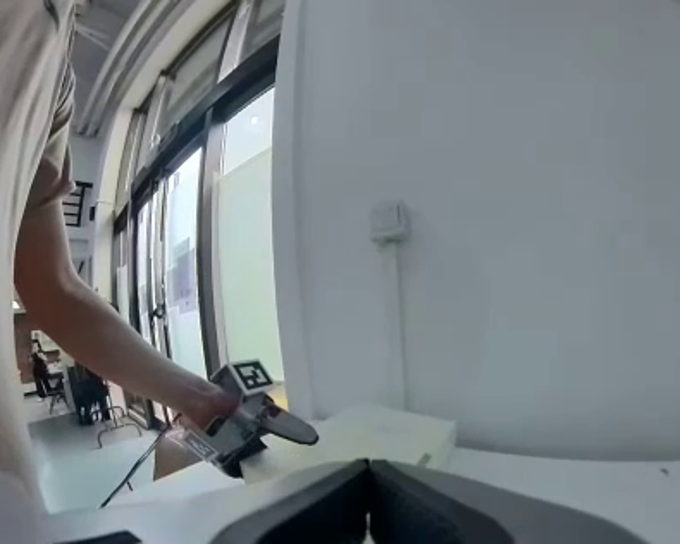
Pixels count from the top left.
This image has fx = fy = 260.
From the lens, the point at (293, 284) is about 73.6 cm away.
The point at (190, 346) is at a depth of 170.4 cm.
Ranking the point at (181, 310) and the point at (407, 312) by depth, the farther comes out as the point at (181, 310).
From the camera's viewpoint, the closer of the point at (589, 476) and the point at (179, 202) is the point at (589, 476).
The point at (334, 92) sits 75.3 cm from the camera.
